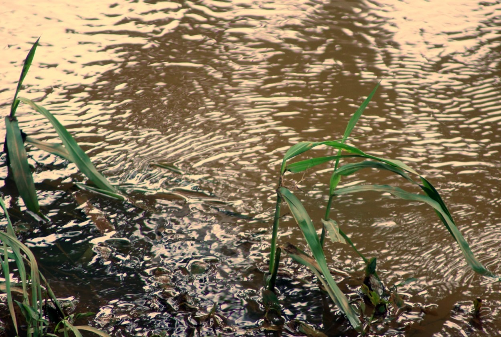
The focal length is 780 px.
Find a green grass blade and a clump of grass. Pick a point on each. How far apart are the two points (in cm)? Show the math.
Green grass blade: pixel (438, 209), depth ≈ 172.8 cm
Clump of grass: pixel (334, 228), depth ≈ 174.2 cm
Offset across the image ≈ 23.1 cm
Depth offset = 174.2 - 172.8 = 1.4 cm
Distance = sqrt(offset across the image^2 + depth offset^2) = sqrt(23.1^2 + 1.4^2) = 23.1 cm
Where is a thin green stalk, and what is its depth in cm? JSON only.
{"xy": [274, 235], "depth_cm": 182.3}
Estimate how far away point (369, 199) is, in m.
2.27
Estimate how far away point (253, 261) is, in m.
2.02
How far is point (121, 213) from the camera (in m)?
2.17
